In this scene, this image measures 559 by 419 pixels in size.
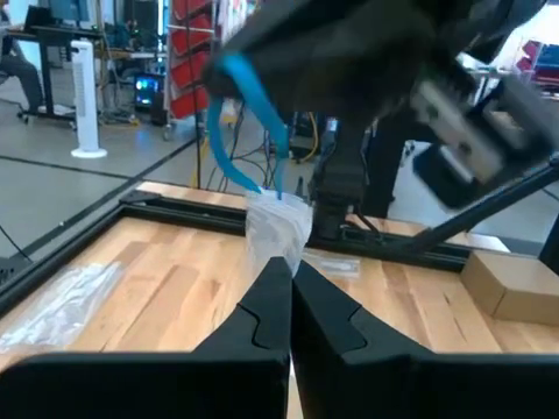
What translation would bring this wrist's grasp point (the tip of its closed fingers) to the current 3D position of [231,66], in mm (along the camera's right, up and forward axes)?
(-20, 71, 25)

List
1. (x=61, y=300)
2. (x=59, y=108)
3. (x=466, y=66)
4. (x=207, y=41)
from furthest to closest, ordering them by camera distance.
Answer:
(x=59, y=108)
(x=207, y=41)
(x=61, y=300)
(x=466, y=66)

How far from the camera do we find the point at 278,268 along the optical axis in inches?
3.80

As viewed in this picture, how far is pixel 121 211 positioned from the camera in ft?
2.173

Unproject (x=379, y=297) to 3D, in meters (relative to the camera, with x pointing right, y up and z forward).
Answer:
(0.141, -0.126, 0.548)

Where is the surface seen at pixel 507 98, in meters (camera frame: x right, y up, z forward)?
(0.083, 0.040, 0.142)

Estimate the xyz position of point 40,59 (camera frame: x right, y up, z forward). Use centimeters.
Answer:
(-245.9, 153.9, 370.3)

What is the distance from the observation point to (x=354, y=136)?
0.574m

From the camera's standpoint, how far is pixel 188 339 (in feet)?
1.368

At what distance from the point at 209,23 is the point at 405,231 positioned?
11.249ft

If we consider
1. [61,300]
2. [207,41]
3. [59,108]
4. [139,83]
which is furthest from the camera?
[139,83]

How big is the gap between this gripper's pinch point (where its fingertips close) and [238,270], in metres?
0.461

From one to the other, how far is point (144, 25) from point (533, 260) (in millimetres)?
4658

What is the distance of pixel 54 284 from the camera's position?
46.6 cm

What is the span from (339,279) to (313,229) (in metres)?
0.114

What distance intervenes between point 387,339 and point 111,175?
10.672ft

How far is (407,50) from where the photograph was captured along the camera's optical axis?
5.86 inches

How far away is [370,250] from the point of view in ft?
2.131

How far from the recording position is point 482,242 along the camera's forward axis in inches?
29.73

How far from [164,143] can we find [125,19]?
4.940ft

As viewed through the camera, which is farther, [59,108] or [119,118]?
[119,118]

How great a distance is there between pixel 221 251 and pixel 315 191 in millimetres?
180

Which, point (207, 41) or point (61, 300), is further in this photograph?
point (207, 41)

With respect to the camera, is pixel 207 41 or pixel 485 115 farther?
pixel 207 41

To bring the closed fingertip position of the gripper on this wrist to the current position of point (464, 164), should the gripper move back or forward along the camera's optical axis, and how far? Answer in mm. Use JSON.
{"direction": "forward", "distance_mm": 56}

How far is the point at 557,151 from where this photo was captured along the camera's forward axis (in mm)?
138

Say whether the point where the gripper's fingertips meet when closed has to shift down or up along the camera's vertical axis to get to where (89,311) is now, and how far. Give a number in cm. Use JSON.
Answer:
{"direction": "down", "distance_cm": 10.2}
